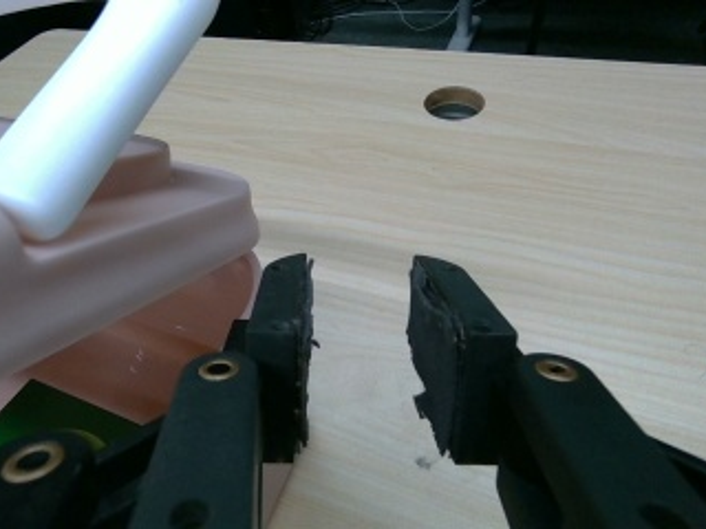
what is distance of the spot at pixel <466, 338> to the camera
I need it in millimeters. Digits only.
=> 75
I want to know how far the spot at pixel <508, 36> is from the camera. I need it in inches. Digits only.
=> 64.0
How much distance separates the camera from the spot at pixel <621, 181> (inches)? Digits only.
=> 13.2
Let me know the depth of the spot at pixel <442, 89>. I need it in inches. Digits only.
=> 16.8
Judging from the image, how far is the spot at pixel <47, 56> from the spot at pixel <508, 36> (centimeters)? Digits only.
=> 147.9
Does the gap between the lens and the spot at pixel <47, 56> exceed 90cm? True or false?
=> false
